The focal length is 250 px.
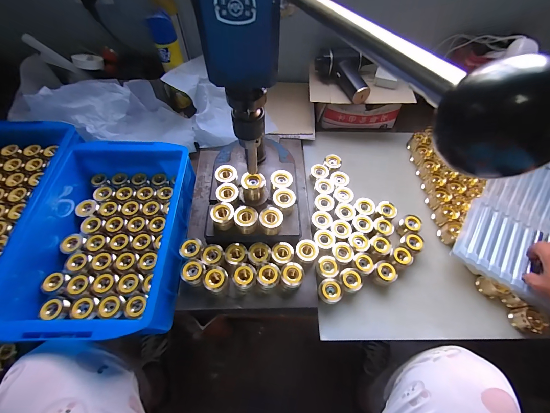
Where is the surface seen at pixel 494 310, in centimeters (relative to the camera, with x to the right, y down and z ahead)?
(40.9, 19.4, 47.5)

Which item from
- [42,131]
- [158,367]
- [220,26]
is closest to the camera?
[220,26]

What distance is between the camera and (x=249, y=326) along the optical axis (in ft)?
2.664

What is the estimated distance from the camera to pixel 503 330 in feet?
1.485

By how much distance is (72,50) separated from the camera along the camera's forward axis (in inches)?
32.00

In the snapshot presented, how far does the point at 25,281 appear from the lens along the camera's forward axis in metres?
0.409

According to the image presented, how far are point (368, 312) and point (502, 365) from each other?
655 mm

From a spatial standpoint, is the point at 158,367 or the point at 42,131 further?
the point at 158,367

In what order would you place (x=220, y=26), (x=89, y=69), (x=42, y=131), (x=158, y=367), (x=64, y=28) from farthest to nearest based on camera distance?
(x=64, y=28), (x=158, y=367), (x=89, y=69), (x=42, y=131), (x=220, y=26)

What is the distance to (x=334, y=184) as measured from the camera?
560 mm

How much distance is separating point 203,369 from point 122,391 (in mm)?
402

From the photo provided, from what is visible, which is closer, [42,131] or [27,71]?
[42,131]

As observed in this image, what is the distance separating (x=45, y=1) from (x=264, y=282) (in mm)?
982

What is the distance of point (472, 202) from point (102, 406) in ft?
2.415

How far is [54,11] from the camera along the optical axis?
0.738 metres

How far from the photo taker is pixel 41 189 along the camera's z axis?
451 mm

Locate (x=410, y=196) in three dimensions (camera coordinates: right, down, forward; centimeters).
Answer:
(31.7, -2.3, 59.4)

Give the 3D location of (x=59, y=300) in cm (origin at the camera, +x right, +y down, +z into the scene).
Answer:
(-35.7, 15.5, 42.2)

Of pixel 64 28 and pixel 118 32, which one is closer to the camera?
pixel 118 32

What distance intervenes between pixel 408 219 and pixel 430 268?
104 mm

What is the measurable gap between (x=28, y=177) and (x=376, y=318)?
725mm

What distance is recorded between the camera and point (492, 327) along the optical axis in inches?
18.00

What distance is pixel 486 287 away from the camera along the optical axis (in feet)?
1.564
